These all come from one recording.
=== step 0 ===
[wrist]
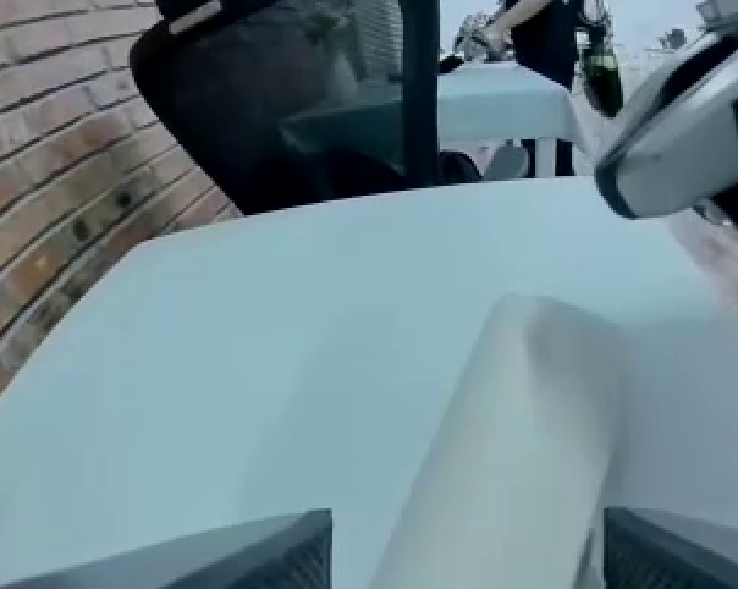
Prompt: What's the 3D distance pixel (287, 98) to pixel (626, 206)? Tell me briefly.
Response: Looks like 0.533 metres.

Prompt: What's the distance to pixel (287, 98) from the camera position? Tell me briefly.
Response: Maybe 0.519 metres.

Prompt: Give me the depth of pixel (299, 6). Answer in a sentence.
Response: It's 0.394 metres away.

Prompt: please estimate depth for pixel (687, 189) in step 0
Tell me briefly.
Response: Roughly 0.077 metres.

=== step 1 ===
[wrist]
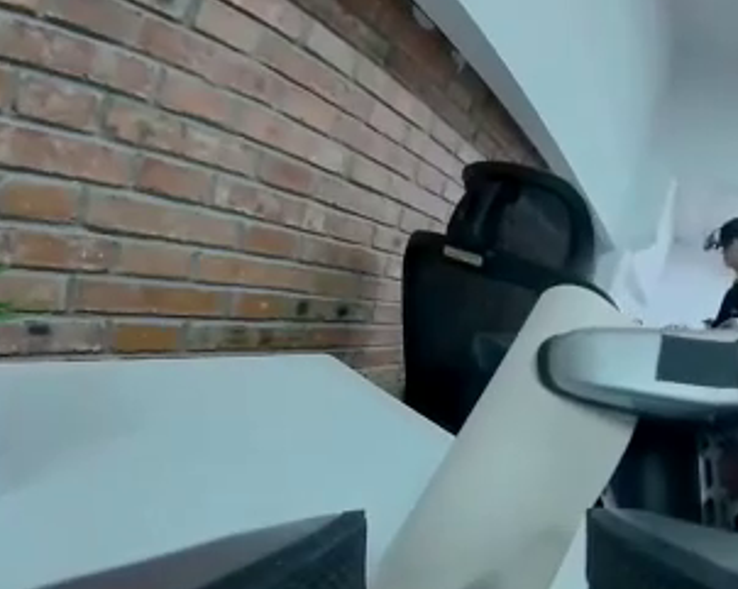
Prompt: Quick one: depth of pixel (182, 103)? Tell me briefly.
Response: 0.524 metres or so.

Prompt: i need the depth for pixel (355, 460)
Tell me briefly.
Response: Looks like 0.384 metres.

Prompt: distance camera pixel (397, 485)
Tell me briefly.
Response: 0.356 metres or so.

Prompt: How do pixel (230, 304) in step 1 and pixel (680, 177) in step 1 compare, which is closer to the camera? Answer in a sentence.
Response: The nearer one is pixel (230, 304) in step 1.

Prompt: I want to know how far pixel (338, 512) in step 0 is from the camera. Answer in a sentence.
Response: Pixel (338, 512) in step 0 sits about 0.138 metres away.

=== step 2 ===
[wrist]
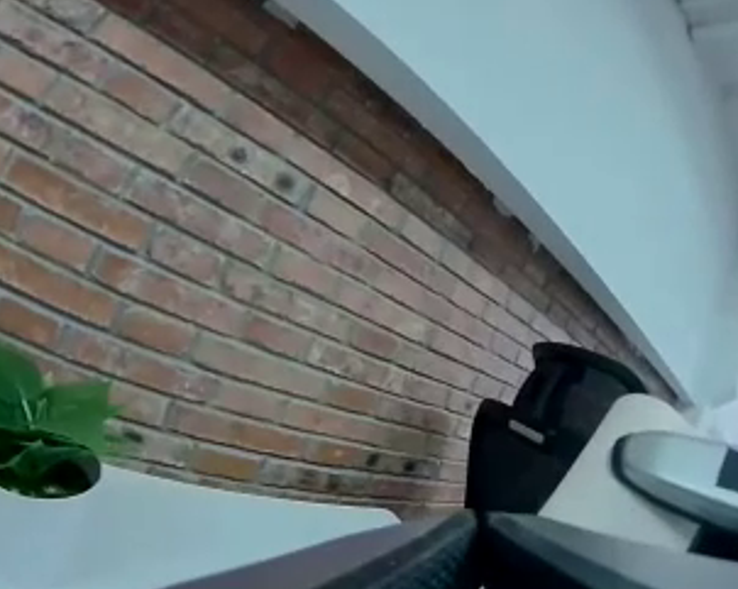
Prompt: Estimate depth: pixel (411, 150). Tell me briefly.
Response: 0.743 metres from the camera.

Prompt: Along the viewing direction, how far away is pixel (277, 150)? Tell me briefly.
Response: Close to 0.633 metres.

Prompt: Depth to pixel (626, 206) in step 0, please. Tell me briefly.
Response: Depth: 0.094 metres.

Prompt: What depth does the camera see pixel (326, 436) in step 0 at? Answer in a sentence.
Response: It's roughly 0.173 metres from the lens.

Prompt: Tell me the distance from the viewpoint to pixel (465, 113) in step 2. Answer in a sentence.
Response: Its depth is about 0.627 metres.

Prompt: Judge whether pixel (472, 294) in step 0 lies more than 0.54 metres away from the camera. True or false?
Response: False

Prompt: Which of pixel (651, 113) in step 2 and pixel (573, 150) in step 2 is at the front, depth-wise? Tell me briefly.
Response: Pixel (573, 150) in step 2, I think.

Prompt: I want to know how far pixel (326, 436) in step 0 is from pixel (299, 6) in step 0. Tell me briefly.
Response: Looks like 0.465 metres.

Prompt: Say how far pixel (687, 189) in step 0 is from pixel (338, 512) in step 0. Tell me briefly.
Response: Just about 0.169 metres.

